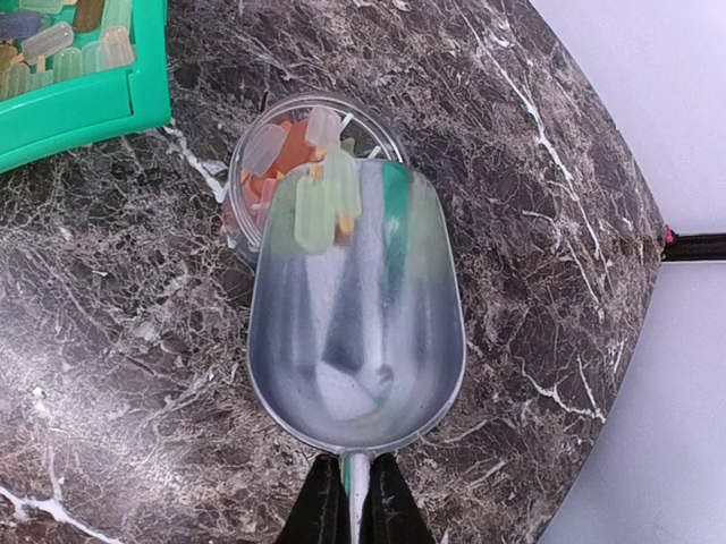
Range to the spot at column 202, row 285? 19.8 cm
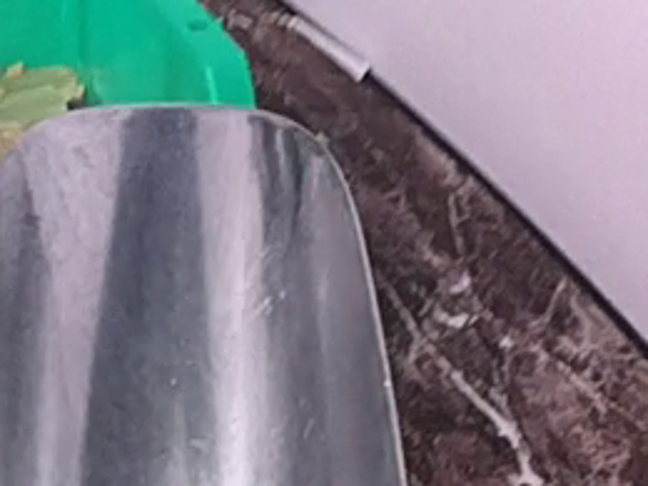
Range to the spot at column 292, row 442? 11.0 cm
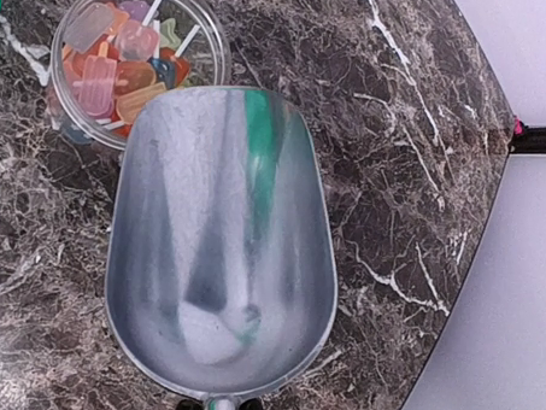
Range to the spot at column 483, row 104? 45.8 cm
